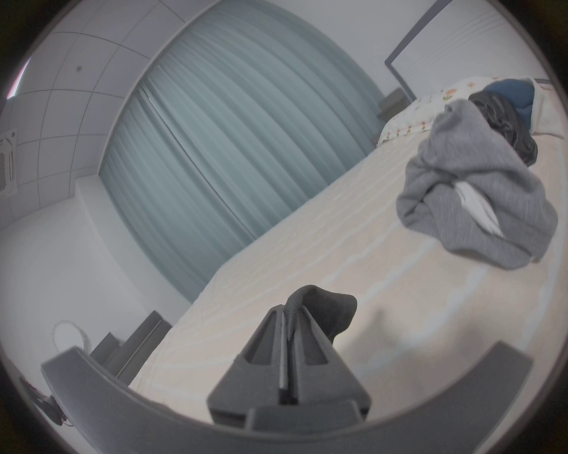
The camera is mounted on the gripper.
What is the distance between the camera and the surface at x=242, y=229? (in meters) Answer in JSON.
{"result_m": 1.401}
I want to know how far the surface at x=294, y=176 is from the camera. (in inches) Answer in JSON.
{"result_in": 47.0}
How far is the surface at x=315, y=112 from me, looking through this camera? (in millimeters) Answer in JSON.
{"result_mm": 1009}
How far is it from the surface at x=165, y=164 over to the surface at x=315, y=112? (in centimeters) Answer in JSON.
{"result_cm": 151.2}
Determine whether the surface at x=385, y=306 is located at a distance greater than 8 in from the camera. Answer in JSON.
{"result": false}
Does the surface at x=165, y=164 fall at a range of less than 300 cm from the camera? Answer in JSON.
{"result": true}
